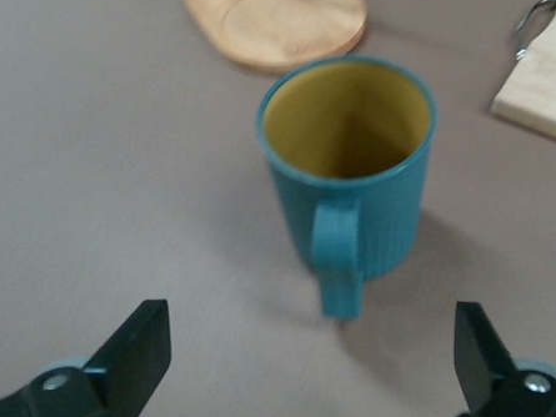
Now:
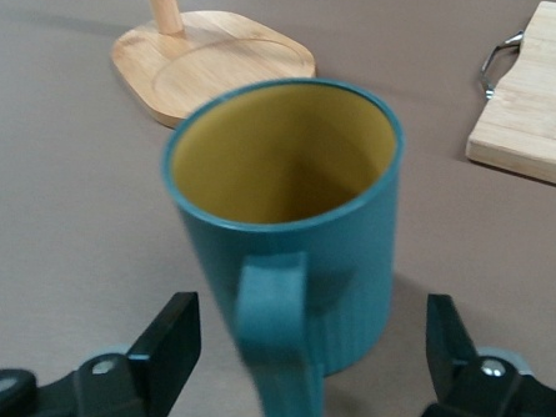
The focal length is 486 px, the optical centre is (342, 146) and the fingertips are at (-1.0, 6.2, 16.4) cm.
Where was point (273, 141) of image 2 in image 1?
[333, 104]
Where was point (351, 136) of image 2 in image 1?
[396, 107]
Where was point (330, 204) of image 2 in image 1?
[375, 152]
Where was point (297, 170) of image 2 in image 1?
[351, 125]
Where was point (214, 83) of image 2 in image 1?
[275, 26]
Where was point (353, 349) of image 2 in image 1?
[385, 263]
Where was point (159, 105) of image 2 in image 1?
[227, 44]
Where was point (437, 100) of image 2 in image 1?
[473, 55]
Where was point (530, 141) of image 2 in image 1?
[549, 104]
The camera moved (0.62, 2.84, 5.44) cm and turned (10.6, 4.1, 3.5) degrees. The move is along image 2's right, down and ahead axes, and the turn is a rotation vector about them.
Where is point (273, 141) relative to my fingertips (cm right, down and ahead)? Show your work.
Same point in image 1: (333, 104)
Lens distortion: small
Corrected for the turn = (333, 104) rotated by (-10.6, -4.1, -3.5) degrees = (298, 196)
Parallax in y = 196 - 141 = 55 px
Pixels from centre = 196 - 146 = 50 px
Depth = (focal length * move down - pixels from centre * move ahead) / parallax = (486 * 2.84 - 50 * 5.44) / 55 = (1380.24 - 272) / 55 = 1108.24 / 55 = 20.1 cm
Right of the camera = (x - centre x) * depth / focal length = (273 - 342) * 20.1 / 486 = -2.9 cm
Down from the camera = (y - centre y) * depth / focal length = (141 - 146) * 20.1 / 486 = -0.2 cm
From the fingertips = (right, down, depth) - fingertips = (-2.9, -0.2, 20.1) - (-1.0, 6.2, 16.4) = (-1.9, -6.4, 3.7) cm
Between the fingers? no
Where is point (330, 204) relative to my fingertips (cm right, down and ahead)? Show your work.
Same point in image 1: (375, 152)
Lens distortion: small
Corrected for the turn = (375, 152) rotated by (-10.6, -4.1, -3.5) degrees = (343, 242)
Parallax in y = 242 - 204 = 38 px
Pixels from centre = 242 - 146 = 96 px
Depth = (focal length * move down - pixels from centre * move ahead) / parallax = (486 * 2.84 - 96 * 5.44) / 38 = (1380.24 - 522.24) / 38 = 858 / 38 = 22.6 cm
Right of the camera = (x - centre x) * depth / focal length = (330 - 342) * 22.6 / 486 = -0.6 cm
Down from the camera = (y - centre y) * depth / focal length = (204 - 146) * 22.6 / 486 = 2.7 cm
From the fingertips = (right, down, depth) - fingertips = (-0.6, 2.7, 22.6) - (-1.0, 6.2, 16.4) = (0.4, -3.5, 6.2) cm
Between the fingers? no
